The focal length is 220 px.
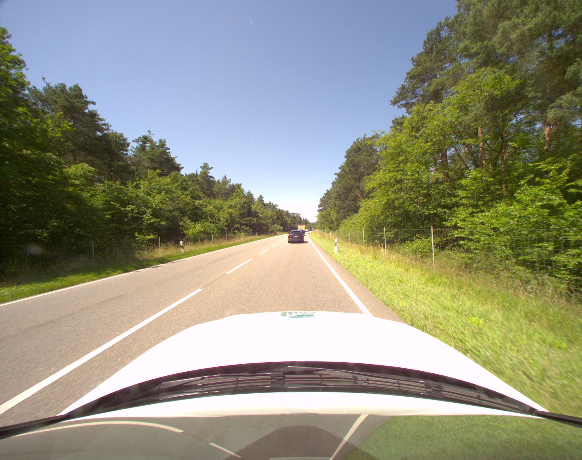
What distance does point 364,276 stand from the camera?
6.49 m

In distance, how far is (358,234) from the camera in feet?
84.4

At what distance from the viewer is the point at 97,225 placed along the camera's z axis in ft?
47.9

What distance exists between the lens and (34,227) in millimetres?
13894

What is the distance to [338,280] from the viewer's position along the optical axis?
635cm

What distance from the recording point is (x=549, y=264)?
6812mm

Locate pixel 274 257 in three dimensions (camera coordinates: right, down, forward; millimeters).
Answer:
(-1157, 1586, 12188)

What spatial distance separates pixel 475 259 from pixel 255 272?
8.62m

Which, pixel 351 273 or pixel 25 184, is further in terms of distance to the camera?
pixel 25 184

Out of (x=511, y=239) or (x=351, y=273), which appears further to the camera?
(x=511, y=239)

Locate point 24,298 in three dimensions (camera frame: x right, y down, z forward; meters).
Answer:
(-6.51, 1.65, 5.24)

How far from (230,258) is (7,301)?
24.7 ft

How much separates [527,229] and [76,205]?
75.4 feet

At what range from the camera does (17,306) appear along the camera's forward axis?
15.1ft

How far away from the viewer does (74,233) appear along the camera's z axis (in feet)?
44.0

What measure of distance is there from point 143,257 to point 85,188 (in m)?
6.46

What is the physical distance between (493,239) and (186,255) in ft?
48.3

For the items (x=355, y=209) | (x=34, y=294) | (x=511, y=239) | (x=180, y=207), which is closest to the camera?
(x=34, y=294)

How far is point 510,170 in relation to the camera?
11239mm

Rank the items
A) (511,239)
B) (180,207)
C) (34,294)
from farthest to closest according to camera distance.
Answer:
(180,207)
(511,239)
(34,294)

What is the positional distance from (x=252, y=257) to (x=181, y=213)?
2134 centimetres

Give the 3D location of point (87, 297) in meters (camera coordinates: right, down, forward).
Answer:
(-4.92, 1.59, 5.16)

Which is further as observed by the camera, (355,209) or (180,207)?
(355,209)
